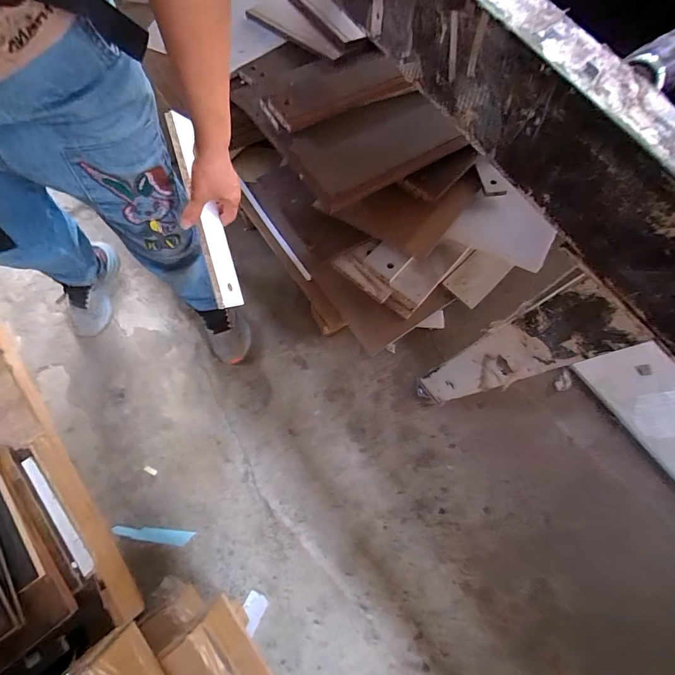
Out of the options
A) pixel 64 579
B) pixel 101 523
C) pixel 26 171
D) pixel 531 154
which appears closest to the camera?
pixel 531 154

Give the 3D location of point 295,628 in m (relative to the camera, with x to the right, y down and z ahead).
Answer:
(-0.098, 0.680, 0.840)

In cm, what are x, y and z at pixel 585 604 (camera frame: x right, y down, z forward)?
(56.9, 61.4, 82.7)

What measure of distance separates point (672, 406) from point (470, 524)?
57.4cm

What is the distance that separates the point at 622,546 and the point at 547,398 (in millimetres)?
378

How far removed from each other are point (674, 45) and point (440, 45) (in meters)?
0.177

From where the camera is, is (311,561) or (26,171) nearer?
(26,171)

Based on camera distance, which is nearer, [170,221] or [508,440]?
[170,221]

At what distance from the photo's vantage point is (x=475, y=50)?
299 millimetres

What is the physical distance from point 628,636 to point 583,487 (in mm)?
305

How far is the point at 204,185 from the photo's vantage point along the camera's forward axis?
485mm

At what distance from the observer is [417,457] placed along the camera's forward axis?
37.74 inches

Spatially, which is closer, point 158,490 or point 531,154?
point 531,154

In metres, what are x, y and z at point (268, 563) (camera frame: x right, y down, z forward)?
(-0.170, 0.554, 0.883)

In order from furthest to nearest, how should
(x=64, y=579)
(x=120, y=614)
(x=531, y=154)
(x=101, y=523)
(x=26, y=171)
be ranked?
(x=101, y=523) → (x=120, y=614) → (x=64, y=579) → (x=26, y=171) → (x=531, y=154)

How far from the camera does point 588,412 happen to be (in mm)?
968

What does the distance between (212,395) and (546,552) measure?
0.939 m

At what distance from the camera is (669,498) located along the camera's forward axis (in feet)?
2.694

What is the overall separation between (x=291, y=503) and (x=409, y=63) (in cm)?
91.6

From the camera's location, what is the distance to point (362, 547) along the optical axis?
883 mm

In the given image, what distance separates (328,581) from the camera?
0.865m

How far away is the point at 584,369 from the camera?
3.809 feet

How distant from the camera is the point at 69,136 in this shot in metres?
0.429
